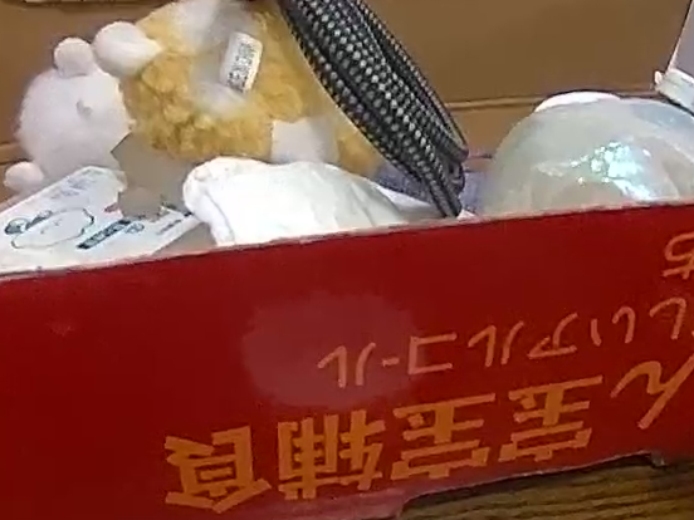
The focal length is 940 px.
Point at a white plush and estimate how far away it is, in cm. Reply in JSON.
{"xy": [76, 117], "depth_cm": 26.7}
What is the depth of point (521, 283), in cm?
16.3
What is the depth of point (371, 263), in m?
0.15
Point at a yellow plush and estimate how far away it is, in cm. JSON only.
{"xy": [215, 78], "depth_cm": 20.4}
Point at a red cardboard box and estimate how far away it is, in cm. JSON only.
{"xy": [306, 383], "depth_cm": 16.4}
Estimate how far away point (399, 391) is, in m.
0.17
